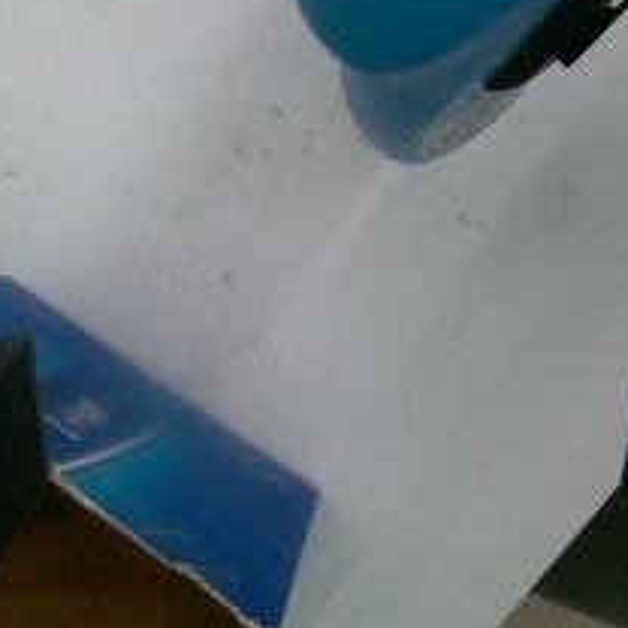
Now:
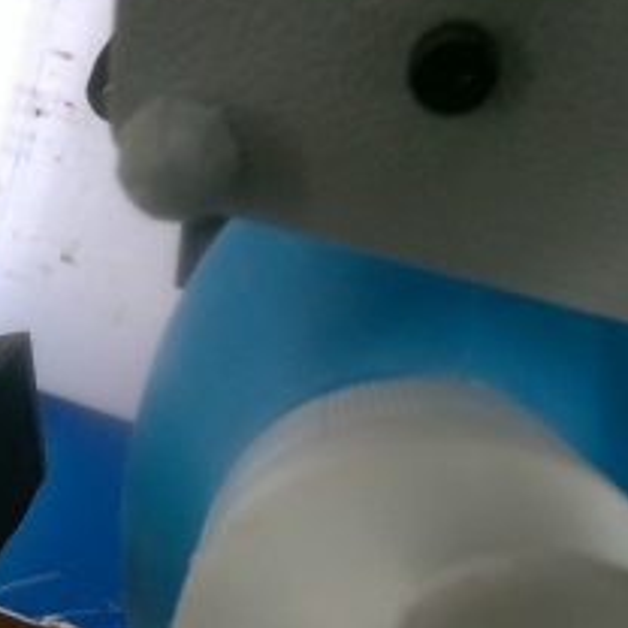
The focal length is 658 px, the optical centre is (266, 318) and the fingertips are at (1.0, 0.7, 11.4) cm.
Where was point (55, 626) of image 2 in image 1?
[188, 574]
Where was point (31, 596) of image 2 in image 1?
[169, 544]
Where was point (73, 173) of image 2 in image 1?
[255, 210]
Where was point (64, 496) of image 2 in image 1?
[178, 471]
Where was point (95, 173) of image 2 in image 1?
[275, 212]
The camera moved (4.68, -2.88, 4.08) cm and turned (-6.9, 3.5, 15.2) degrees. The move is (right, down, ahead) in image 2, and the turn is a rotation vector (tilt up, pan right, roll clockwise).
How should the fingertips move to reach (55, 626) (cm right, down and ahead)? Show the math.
In image 1: (188, 574)
Lens distortion: small
With the camera's turn undone = (188, 574) rotated by (6.9, -3.5, -15.2) degrees = (209, 505)
Disparity in x = 209 - 55 = 154 px
Pixels from centre = 209 - 266 = -57 px
Depth = (focal length * move right - pixels from centre * move ahead) / disparity = (658 * 4.68 - (-57) * 4.08) / 154 = (3079.44 - (-232.56)) / 154 = 3312 / 154 = 21.5 cm
Right of the camera = (x - centre x) * depth / focal length = (55 - 266) * 21.5 / 658 = -6.9 cm
Down from the camera = (y - centre y) * depth / focal length = (626 - 318) * 21.5 / 658 = 10.1 cm
From the fingertips = (right, down, depth) - fingertips = (-6.9, 10.1, 21.5) - (1.0, 0.7, 11.4) = (-7.9, 9.4, 10.1) cm
Between the fingers? no
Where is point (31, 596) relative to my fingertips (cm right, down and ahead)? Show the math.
In image 1: (169, 544)
Lens distortion: small
With the camera's turn undone = (169, 544) rotated by (6.9, -3.5, -15.2) degrees = (183, 483)
Disparity in x = 183 - 31 = 152 px
Pixels from centre = 183 - 266 = -83 px
Depth = (focal length * move right - pixels from centre * move ahead) / disparity = (658 * 4.68 - (-83) * 4.08) / 152 = (3079.44 - (-338.64)) / 152 = 3418.08 / 152 = 22.5 cm
Right of the camera = (x - centre x) * depth / focal length = (31 - 266) * 22.5 / 658 = -8.0 cm
Down from the camera = (y - centre y) * depth / focal length = (596 - 318) * 22.5 / 658 = 9.5 cm
From the fingertips = (right, down, depth) - fingertips = (-8.0, 9.5, 22.5) - (1.0, 0.7, 11.4) = (-9.0, 8.8, 11.1) cm
Between the fingers? no
